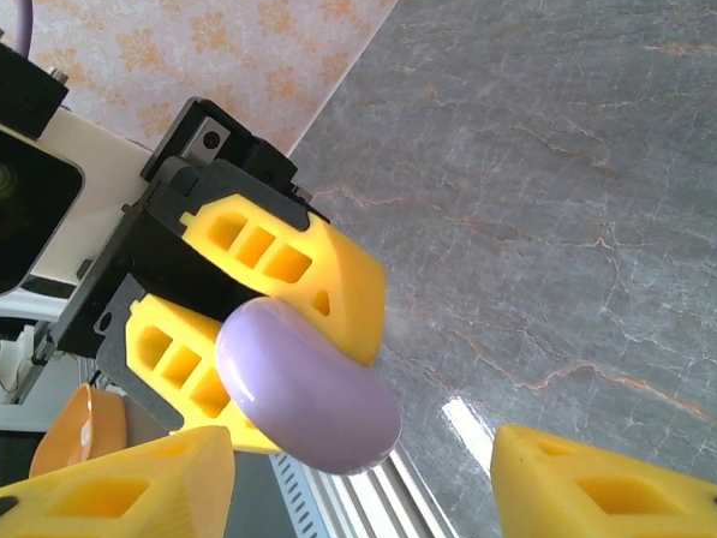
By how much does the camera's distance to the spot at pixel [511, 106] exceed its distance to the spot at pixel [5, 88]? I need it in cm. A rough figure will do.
34 centimeters.
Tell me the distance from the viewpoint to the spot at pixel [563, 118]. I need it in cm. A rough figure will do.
41 centimeters.
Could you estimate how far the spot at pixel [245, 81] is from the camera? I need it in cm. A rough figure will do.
69 centimeters.
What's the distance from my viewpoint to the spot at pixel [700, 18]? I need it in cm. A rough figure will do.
36 centimeters.
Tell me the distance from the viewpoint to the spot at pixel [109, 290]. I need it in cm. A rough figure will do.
15 centimeters.
